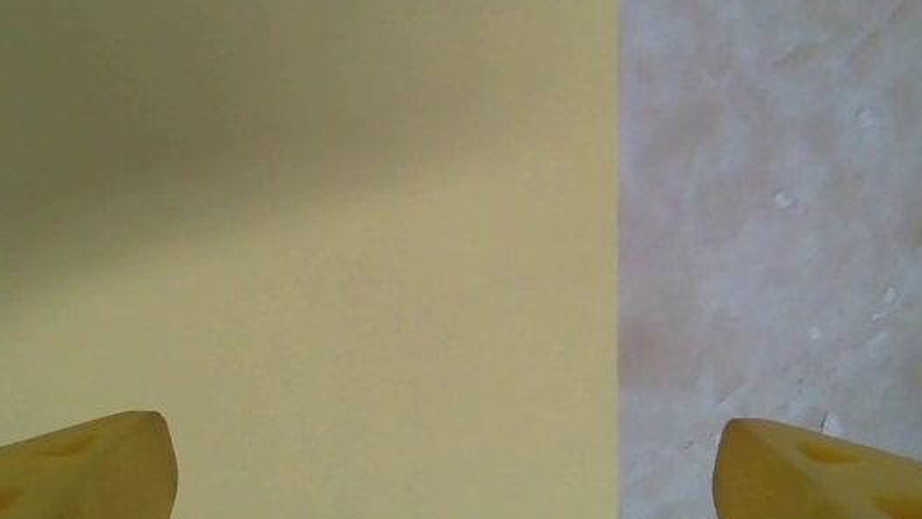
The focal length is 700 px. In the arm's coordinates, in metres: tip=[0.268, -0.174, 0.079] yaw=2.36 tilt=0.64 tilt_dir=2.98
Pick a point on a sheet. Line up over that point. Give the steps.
Sheet: at (238, 209)
Spot straight below the gripper: (284, 328)
Offset right in the image ≈ -0.010 m
Offset up in the image ≈ 0.027 m
Image right, in the arm's axes = (cos(yaw), sin(yaw)) = (cos(2.36), sin(2.36)) = (-0.710, 0.704)
Image up, in the arm's axes = (-sin(yaw), cos(yaw)) = (-0.704, -0.710)
Move = offset right × image right + offset up × image up = -0.010 × (-0.710, 0.704) + 0.027 × (-0.704, -0.710) = (-0.012, -0.026) m
Goal = tip + move = (0.268, -0.174) + (-0.012, -0.026) = (0.256, -0.200) m
Distance to move = √((-0.012)² + (-0.026)²) = 0.029 m
Lined up before moving (within 0.02 m)? 0.029 ≥ 0.02, so no
